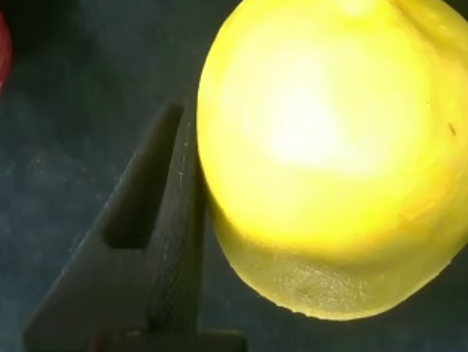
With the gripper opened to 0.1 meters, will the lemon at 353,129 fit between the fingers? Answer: yes
